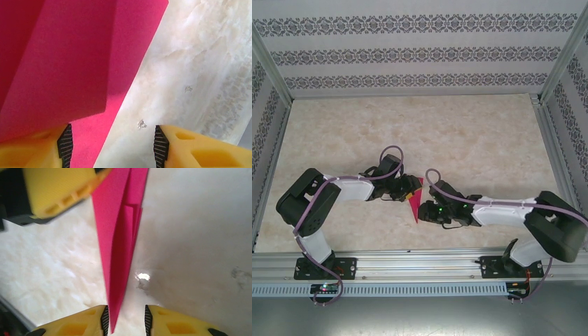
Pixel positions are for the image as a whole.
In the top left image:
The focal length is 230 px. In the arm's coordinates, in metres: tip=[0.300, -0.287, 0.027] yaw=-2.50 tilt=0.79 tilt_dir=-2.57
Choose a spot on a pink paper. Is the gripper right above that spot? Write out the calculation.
Pink paper: at (73, 53)
Where the gripper would land: (91, 117)
Gap right in the image ≈ -0.007 m
Gap up in the image ≈ 0.037 m
Image right, in the arm's axes = (cos(yaw), sin(yaw)) = (cos(-2.50), sin(-2.50)) = (-0.801, -0.598)
Image up, in the arm's axes = (-sin(yaw), cos(yaw)) = (0.598, -0.801)
Move = gap right × image right + gap up × image up = -0.007 × (-0.801, -0.598) + 0.037 × (0.598, -0.801) = (0.028, -0.025) m
Target = tip + move = (0.300, -0.287) + (0.028, -0.025) = (0.328, -0.312) m
Length of the move = √(0.028² + (-0.025)²) = 0.038 m
Lined up (within 0.02 m)? 0.038 ≥ 0.02, so no
